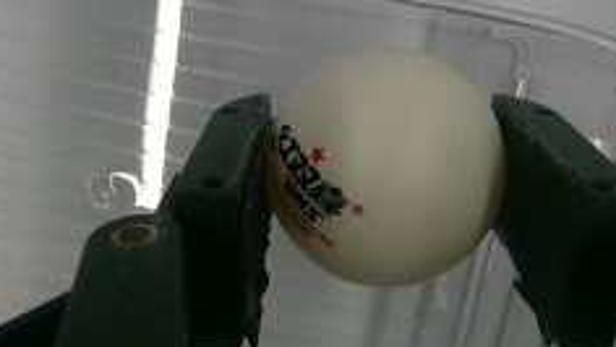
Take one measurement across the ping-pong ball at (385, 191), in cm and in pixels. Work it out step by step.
Physical size ≈ 3.3 cm
Edge pixels: (385, 50), (385, 285)
Size in the image = 285 - 50 = 235 px
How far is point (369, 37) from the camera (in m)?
0.174
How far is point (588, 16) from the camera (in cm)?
16.7
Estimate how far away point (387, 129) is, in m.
0.069
